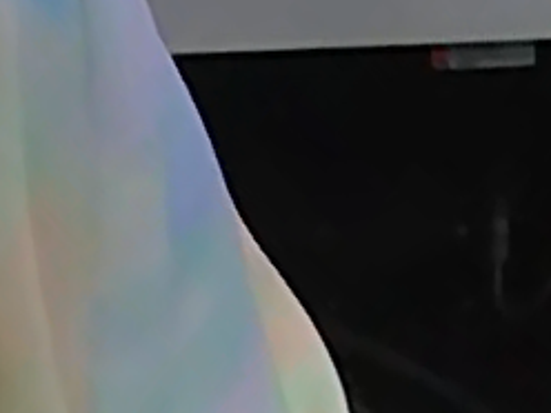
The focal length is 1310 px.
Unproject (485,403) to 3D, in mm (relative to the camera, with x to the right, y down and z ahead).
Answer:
(260, 244, 1610)

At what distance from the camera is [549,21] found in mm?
1214

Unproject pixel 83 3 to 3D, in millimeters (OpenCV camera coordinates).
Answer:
(-31, -33, 221)

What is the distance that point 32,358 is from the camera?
0.20 meters

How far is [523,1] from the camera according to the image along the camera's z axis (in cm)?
119.9

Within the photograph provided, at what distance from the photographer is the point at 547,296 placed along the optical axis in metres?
1.56

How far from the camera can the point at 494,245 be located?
1591mm

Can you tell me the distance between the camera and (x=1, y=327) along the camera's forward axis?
0.664 ft

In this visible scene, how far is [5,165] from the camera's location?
0.666 ft

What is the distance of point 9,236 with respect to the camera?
202 mm

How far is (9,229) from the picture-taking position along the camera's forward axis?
20.2cm
